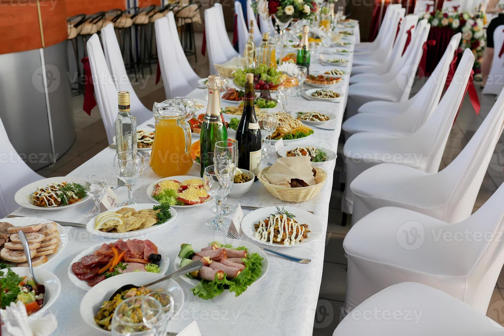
Of the serving spoon at (176,273) and the white chair cover at (408,145), the camera is closer to the serving spoon.
Comparing the white plate at (97,247) and the green glass bottle at (212,124), the more distant object is the green glass bottle.
The depth of the dark wine bottle at (249,132) is 6 ft.
The table knife at (57,222) is at a depth of 5 ft.
The z-distance from the camera to the surface at (58,201) is 6 ft.
The depth of the surface at (91,82) is 9 ft.
The distance from the camera to the surface at (59,117) is 12 ft.
